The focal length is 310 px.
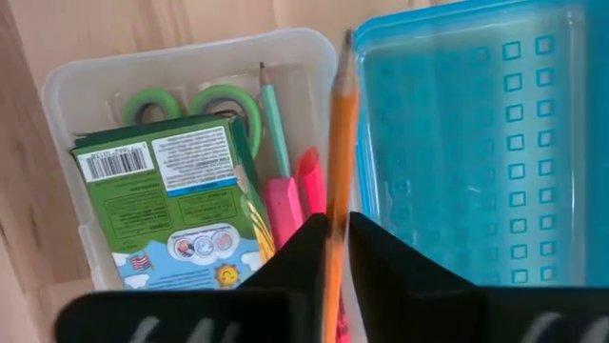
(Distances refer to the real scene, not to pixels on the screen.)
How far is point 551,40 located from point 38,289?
1.050ft

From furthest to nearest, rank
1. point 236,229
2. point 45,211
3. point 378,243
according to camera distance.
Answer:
point 45,211, point 236,229, point 378,243

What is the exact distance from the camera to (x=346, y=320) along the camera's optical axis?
0.622 feet

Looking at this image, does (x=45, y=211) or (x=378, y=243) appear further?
(x=45, y=211)

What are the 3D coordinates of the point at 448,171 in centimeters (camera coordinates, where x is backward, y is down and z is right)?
(-17.8, 0.0, 8.0)

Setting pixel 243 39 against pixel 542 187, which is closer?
pixel 243 39

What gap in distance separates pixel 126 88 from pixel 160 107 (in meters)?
0.020

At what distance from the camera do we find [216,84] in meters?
0.163

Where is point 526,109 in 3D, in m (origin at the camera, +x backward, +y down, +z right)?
(-0.176, -0.036, 0.125)

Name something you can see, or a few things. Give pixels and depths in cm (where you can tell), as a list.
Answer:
- teal pen (277, 134): 16.9 cm
- green-backed crayon box (163, 210): 14.0 cm
- pink-red pen (309, 176): 17.1 cm
- pink eraser (281, 204): 17.0 cm
- orange pencil (342, 143)

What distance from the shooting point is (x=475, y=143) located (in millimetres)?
176

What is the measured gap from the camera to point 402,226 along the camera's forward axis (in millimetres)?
183

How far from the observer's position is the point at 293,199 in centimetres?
17.1

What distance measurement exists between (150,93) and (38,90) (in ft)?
0.186

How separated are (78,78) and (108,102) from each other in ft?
0.059

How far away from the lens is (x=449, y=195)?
180 mm

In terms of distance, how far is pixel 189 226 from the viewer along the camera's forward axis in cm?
14.3

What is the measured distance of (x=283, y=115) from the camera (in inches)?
6.61
